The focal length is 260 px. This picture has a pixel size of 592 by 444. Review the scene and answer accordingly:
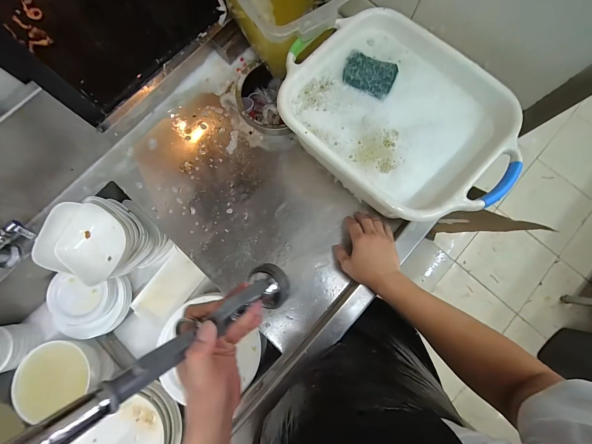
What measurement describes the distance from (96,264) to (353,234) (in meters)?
0.555

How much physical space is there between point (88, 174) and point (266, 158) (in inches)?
16.64

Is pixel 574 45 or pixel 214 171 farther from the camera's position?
pixel 214 171

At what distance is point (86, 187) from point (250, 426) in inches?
24.39

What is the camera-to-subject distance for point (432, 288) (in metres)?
1.355

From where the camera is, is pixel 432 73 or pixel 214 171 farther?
pixel 214 171

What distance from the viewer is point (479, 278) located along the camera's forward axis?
131.9 cm

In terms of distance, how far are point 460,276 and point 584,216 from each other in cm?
64.5

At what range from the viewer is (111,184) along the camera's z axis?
62.2cm

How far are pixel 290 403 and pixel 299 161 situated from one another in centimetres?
47.5

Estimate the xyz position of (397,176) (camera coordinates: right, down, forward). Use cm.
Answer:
(18.5, -8.3, 47.8)

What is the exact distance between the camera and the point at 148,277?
75.3 cm

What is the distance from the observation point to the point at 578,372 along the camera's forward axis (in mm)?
1050

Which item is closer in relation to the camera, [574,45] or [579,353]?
[574,45]

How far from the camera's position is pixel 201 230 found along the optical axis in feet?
1.944

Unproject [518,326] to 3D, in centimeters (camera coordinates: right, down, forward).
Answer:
(108.9, 51.4, 128.2)

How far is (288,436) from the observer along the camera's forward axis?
1.102ft

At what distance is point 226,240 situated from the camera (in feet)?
1.929

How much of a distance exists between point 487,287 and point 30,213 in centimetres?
174.6

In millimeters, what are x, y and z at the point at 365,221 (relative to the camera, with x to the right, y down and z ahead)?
(140, -2, 532)

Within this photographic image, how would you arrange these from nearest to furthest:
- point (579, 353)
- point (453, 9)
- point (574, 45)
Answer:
point (574, 45) < point (453, 9) < point (579, 353)

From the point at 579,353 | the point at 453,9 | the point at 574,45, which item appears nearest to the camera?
the point at 574,45

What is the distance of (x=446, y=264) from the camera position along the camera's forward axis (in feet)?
4.421
